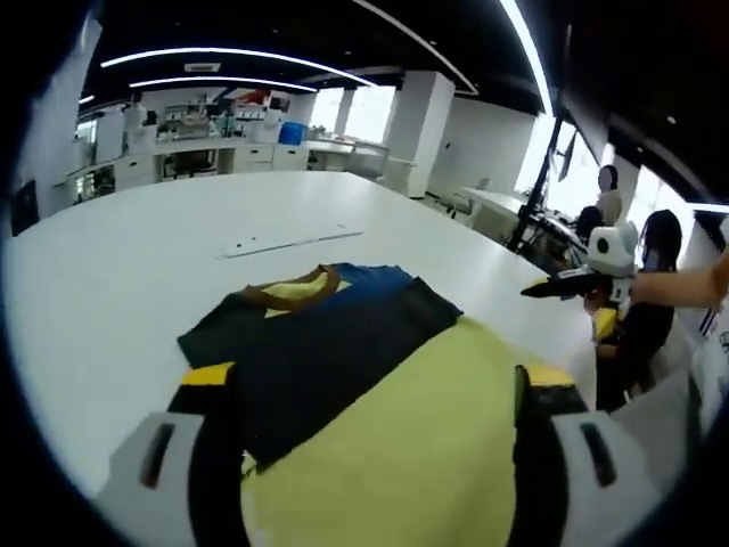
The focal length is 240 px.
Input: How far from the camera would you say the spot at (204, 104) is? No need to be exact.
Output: ~158 inches
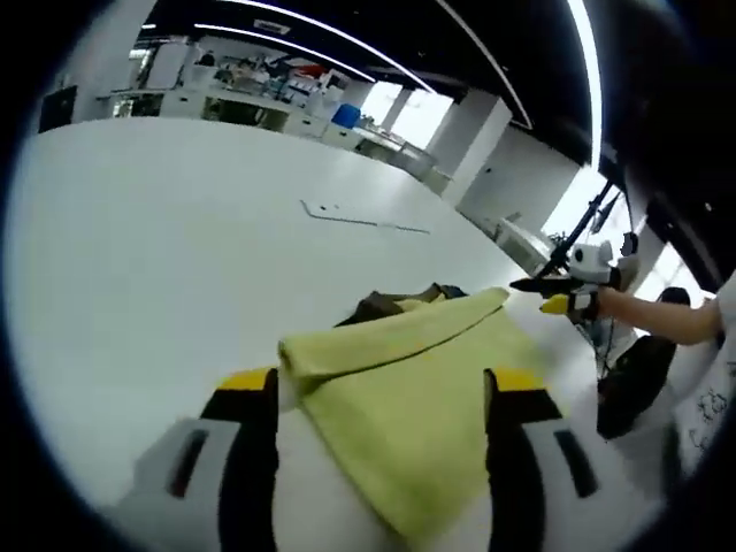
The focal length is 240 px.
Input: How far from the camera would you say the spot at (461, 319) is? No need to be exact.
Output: ~12 inches
